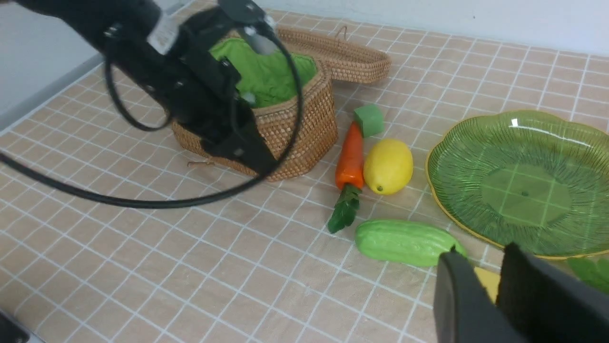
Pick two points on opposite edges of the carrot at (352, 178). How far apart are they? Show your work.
Actual span ≈ 3.8 cm
Opposite edges: (335, 176), (363, 180)
Span in pixels = √((363 - 335)² + (180 - 176)²) = 28 px
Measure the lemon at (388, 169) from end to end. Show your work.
Actual span ≈ 7.6 cm
Opposite edges: (388, 138), (388, 194)
Span in pixels = 194 - 138 = 56 px
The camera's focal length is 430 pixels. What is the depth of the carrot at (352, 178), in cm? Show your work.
Distance = focal length × actual span / span in pixels = 430 × 3.8 / 28 = 58.4 cm
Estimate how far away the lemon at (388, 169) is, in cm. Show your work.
Distance = focal length × actual span / span in pixels = 430 × 7.6 / 56 = 58.4 cm
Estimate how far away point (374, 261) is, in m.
0.527
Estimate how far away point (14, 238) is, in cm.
63.4
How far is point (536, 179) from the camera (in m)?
0.583
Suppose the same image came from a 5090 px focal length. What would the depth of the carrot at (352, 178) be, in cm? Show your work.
Distance = focal length × actual span / span in pixels = 5090 × 3.8 / 28 = 690.8 cm
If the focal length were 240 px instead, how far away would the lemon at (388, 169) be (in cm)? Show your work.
Distance = focal length × actual span / span in pixels = 240 × 7.6 / 56 = 32.6 cm
